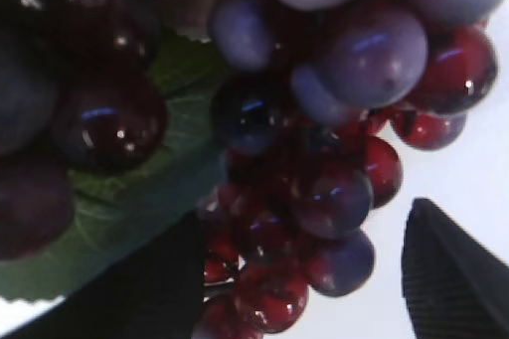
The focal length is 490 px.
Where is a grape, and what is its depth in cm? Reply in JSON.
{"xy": [314, 90], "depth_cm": 9.9}
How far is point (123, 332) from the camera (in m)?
0.070
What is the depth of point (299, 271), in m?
0.121
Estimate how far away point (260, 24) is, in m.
0.096
